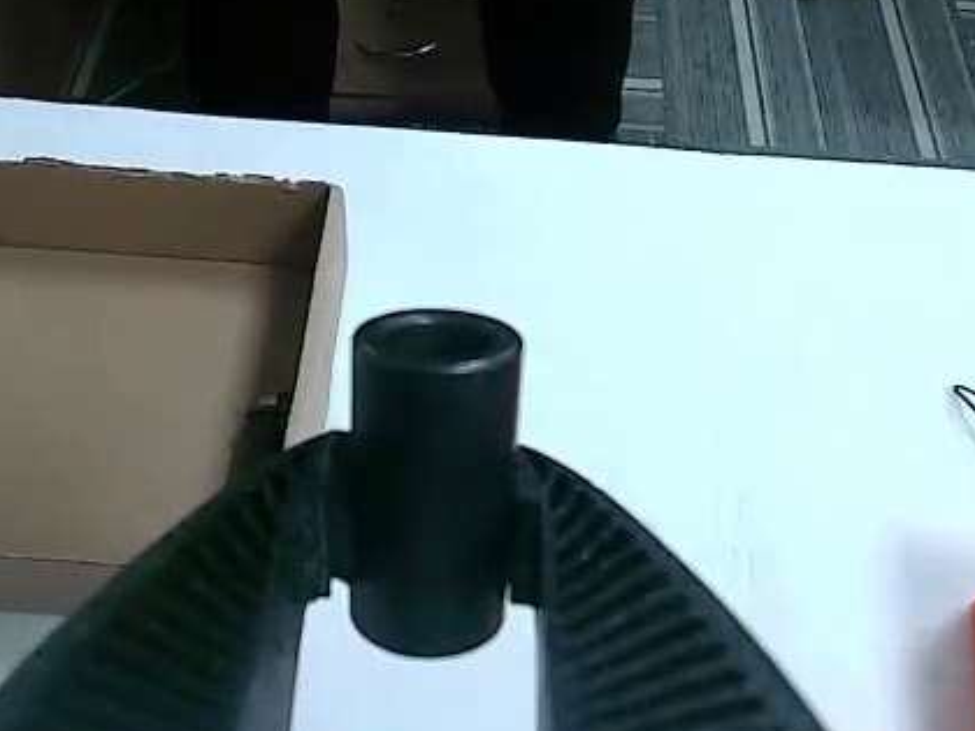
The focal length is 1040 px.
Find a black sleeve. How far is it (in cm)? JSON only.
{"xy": [437, 435], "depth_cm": 13.1}
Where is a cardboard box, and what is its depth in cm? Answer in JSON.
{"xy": [49, 578], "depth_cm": 31.3}
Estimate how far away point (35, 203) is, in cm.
39.9
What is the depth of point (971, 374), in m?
0.401
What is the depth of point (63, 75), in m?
1.466
